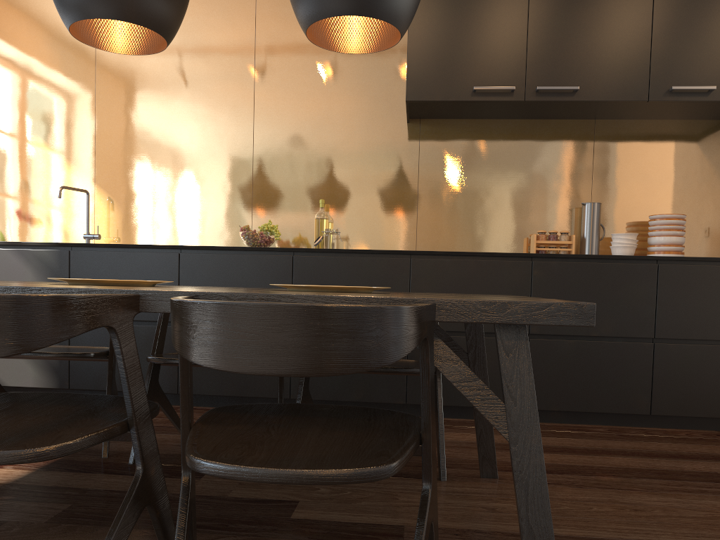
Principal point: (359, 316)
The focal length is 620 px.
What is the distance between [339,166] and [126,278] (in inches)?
58.7

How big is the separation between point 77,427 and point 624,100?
3212 mm

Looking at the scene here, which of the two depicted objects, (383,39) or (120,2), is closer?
(120,2)

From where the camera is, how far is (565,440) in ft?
9.55

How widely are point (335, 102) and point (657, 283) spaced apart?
7.25ft

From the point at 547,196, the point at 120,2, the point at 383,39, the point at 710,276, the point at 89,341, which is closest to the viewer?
the point at 120,2

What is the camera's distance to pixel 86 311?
1139mm

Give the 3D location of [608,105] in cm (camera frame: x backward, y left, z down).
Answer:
(-352, -141, -120)

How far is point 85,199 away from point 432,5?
8.30 ft

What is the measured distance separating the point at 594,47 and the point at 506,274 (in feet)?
4.39

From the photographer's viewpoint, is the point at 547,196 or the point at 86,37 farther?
the point at 547,196

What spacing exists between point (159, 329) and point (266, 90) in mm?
2159

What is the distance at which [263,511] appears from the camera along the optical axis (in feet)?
6.24

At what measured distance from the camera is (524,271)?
3.22 meters

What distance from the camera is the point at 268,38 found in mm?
3989

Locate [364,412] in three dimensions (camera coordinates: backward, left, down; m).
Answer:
(-1.42, -0.01, 0.22)

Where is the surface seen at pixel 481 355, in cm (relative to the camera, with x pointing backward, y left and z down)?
(-222, -43, 14)

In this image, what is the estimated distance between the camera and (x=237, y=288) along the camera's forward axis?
1.94 meters

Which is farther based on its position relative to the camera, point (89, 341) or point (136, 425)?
point (89, 341)

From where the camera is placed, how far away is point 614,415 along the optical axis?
10.7 feet

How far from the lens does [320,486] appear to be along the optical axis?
7.07 feet

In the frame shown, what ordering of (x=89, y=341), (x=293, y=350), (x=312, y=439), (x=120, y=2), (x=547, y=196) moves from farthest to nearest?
1. (x=547, y=196)
2. (x=89, y=341)
3. (x=120, y=2)
4. (x=312, y=439)
5. (x=293, y=350)

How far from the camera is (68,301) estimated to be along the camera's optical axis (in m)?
1.10
